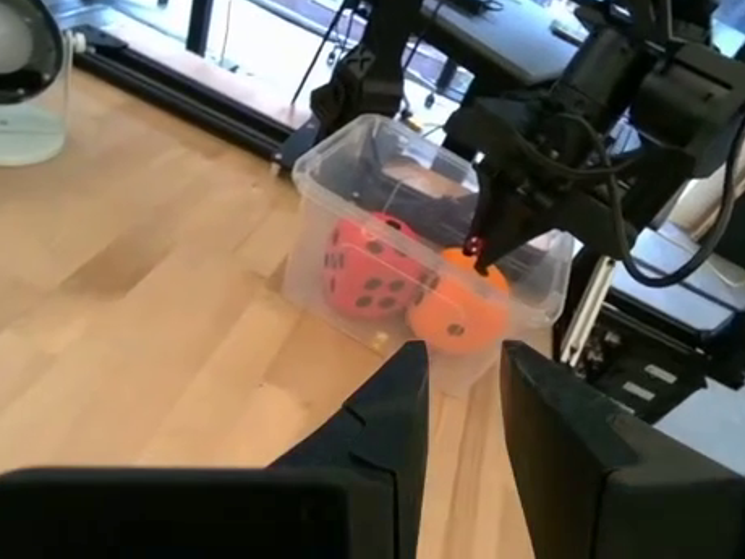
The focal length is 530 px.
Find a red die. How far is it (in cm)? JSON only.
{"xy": [370, 274], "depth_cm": 48.8}
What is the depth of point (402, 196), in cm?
60.6
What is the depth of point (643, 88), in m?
0.383
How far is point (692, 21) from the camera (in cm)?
37.5
